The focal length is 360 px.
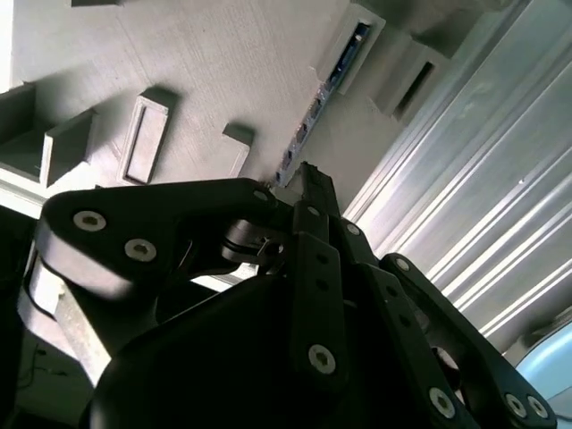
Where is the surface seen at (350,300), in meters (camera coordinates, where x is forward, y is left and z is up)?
(0.103, -0.019, -0.026)

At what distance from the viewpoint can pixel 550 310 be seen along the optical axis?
27.5cm

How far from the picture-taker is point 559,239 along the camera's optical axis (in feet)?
0.79

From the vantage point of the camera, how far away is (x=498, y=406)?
8.1 centimetres

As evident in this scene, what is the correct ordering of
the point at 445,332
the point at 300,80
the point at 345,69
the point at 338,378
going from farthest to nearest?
the point at 300,80
the point at 345,69
the point at 445,332
the point at 338,378

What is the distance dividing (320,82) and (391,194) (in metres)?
0.09

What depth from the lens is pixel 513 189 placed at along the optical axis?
0.726 feet

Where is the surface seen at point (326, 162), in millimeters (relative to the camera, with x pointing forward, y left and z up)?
(211, -25, 29)

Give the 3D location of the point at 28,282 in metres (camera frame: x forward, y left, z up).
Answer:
(0.082, 0.060, -0.017)

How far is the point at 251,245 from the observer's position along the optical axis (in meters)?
0.12

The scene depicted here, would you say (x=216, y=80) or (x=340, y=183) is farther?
(x=340, y=183)

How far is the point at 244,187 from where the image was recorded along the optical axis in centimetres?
11.8

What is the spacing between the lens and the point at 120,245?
7.4cm

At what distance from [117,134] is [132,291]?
164 mm

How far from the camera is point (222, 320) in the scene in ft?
0.24

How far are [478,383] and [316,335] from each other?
50 millimetres

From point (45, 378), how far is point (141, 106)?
1.96 m

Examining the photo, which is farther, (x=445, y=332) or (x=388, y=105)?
(x=388, y=105)

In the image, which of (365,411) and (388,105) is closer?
(365,411)

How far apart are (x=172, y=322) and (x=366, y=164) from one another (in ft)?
0.55

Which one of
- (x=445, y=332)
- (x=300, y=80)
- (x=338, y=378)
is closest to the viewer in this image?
(x=338, y=378)

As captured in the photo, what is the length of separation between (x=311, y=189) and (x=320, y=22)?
88 mm

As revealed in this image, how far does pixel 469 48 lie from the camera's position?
179 mm
